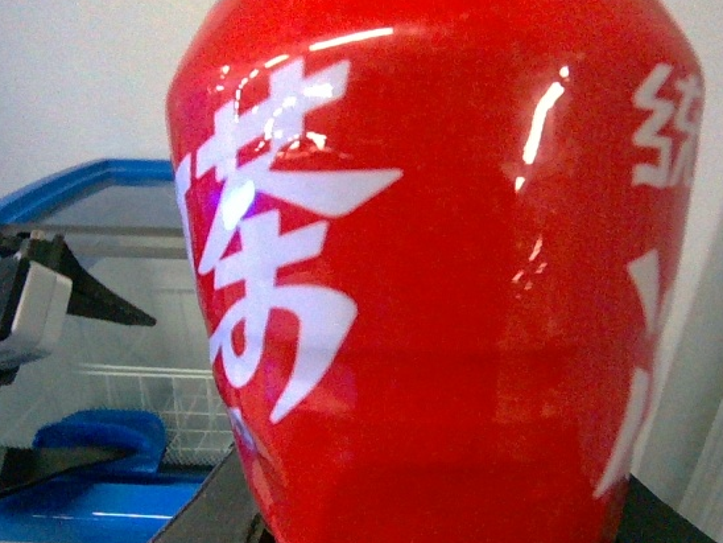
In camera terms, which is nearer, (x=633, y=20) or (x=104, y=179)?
(x=633, y=20)

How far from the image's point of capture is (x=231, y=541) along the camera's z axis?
0.063m

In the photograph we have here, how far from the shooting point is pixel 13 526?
1.011 ft

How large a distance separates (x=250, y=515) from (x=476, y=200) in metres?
0.049

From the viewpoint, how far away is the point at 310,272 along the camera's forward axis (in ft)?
0.198

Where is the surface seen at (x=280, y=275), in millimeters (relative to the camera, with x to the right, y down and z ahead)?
(-10, 0, 62)

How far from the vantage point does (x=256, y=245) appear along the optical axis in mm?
62

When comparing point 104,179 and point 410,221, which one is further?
point 104,179

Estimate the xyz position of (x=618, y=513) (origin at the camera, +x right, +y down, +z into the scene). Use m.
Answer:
(0.034, 0.032, 0.070)

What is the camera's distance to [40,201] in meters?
0.658

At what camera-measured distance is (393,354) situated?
6.1 centimetres

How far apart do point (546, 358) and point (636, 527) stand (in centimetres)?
2.7

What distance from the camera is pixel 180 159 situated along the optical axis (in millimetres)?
71

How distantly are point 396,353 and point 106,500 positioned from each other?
322mm

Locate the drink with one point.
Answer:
(437, 276)

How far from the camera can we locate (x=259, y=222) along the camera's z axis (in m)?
0.062
